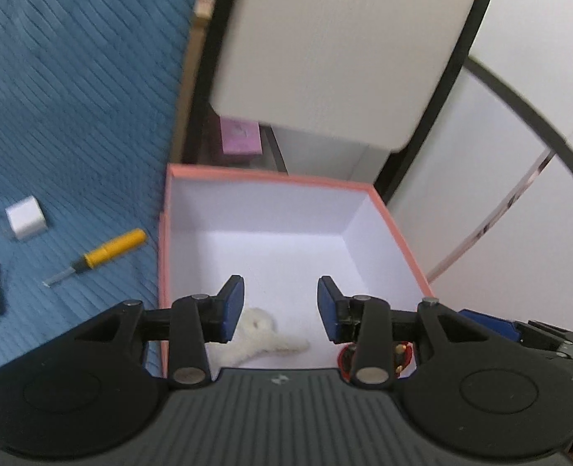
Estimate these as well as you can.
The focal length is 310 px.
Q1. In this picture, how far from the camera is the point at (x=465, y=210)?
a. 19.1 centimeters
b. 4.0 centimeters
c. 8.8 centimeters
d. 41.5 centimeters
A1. d. 41.5 centimeters

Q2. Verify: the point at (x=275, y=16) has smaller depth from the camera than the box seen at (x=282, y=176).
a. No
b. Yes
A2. b. Yes

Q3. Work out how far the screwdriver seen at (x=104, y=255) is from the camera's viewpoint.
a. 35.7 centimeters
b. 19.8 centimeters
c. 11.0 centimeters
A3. a. 35.7 centimeters

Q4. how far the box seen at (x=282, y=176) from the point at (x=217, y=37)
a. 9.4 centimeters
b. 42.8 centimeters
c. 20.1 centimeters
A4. c. 20.1 centimeters

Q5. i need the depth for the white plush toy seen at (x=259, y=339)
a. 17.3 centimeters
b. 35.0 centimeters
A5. b. 35.0 centimeters

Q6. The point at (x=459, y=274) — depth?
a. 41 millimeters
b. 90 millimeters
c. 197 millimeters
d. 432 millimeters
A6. d. 432 millimeters

